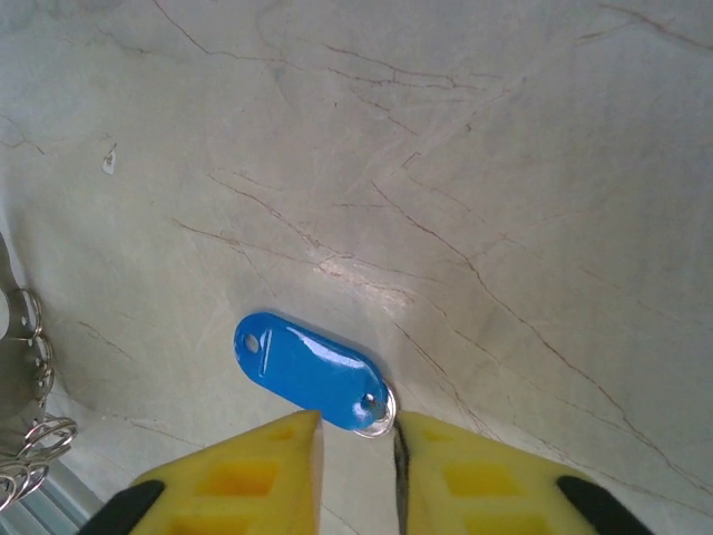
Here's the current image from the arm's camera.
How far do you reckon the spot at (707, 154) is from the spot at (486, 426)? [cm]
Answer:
~6.9 centimetres
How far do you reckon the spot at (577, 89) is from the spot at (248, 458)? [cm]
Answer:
~8.5 centimetres
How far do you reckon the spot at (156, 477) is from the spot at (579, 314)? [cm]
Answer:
~8.0 centimetres
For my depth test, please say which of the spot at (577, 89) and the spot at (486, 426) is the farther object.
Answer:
the spot at (486, 426)
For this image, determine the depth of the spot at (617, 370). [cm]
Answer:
~8.5 centimetres
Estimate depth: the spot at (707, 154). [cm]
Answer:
~7.1 centimetres
